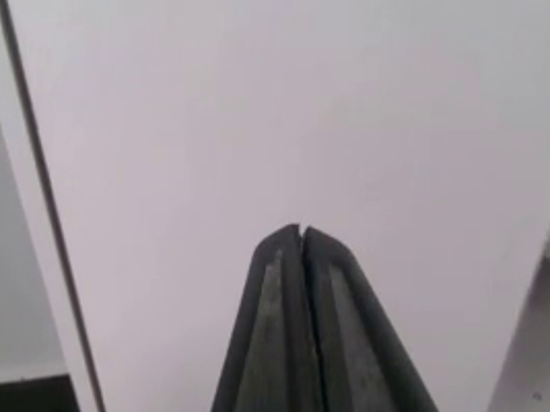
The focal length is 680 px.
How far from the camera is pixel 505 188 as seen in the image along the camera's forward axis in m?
0.292

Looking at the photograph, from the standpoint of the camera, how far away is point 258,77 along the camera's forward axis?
240 millimetres

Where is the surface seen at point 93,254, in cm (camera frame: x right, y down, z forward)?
(-7.3, 2.0, 26.7)

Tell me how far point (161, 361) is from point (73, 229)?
0.084 meters

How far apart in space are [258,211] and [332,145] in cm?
3.9

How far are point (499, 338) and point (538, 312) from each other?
0.929ft

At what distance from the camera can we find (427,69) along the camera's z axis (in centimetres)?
25.2

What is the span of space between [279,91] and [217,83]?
22mm

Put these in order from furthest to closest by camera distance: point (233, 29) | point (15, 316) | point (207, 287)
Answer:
point (15, 316) → point (207, 287) → point (233, 29)

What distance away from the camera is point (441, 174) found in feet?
0.919

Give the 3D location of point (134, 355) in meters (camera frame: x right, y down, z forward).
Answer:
(-0.065, 0.069, 0.302)

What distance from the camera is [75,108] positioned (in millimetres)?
231

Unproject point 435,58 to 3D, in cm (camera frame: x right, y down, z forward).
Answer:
(5.7, -5.2, 25.1)

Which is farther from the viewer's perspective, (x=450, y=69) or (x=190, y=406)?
(x=190, y=406)

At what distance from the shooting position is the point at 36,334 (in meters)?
0.596

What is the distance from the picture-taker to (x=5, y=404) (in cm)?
63.1

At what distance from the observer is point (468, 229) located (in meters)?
0.300

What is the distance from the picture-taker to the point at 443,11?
242 millimetres

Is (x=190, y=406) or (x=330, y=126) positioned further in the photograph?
(x=190, y=406)

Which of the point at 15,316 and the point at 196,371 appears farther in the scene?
the point at 15,316

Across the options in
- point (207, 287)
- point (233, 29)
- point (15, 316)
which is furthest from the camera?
point (15, 316)

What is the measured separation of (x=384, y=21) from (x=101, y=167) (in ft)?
0.365

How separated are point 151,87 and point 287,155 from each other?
58 mm
